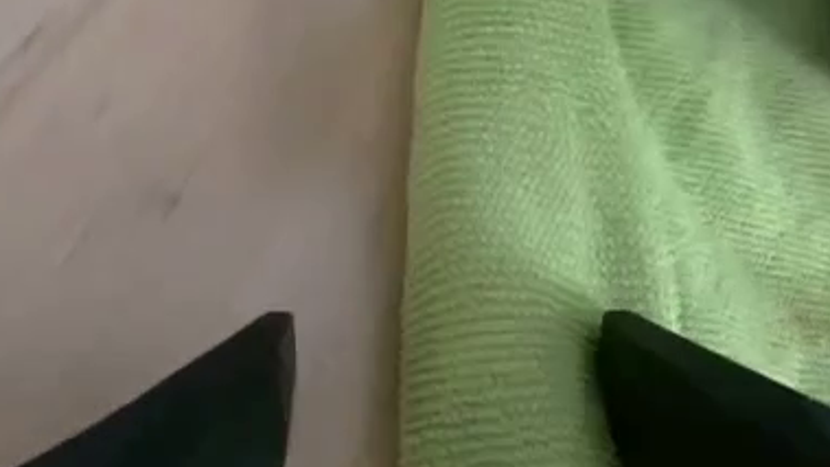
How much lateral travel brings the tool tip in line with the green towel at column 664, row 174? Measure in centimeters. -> 4 cm to the right
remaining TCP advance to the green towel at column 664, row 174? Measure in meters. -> about 0.03 m
